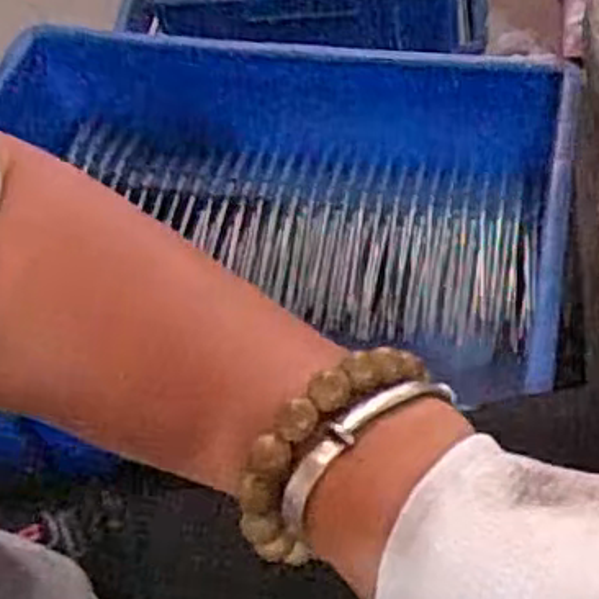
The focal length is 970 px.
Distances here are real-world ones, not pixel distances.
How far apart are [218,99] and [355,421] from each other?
1.554 ft

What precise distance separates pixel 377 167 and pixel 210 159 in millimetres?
123

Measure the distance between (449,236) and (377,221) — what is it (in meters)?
0.05

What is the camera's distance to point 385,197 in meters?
0.71

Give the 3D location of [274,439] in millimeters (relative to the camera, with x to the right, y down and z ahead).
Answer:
(-6, 38, 273)

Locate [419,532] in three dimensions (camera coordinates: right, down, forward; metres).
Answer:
(0.031, 0.058, 0.245)

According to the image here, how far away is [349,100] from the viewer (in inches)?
26.78

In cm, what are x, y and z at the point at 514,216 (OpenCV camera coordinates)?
(15.4, -5.9, 67.9)

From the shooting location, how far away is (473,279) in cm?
70.6

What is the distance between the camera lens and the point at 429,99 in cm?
65.9

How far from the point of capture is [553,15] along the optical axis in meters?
1.21

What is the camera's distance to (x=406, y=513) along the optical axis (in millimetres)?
252

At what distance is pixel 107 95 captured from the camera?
71.9cm

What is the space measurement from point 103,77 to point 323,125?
15.9 cm

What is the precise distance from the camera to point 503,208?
2.231 ft

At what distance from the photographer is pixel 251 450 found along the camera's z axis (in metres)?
0.28

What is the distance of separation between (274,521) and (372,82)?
44.3 cm
